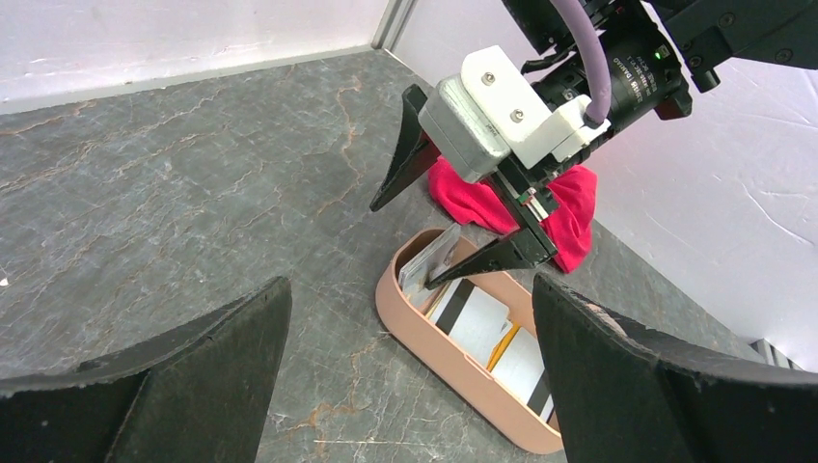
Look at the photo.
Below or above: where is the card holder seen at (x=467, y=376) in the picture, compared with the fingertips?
Below.
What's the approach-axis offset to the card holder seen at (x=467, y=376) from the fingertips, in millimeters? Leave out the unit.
25
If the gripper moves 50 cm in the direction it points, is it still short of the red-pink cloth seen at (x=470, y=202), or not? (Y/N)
N.
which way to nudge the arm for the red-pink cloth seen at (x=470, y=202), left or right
right
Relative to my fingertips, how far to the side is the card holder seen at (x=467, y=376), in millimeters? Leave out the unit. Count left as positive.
-38
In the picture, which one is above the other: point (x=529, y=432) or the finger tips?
The finger tips.
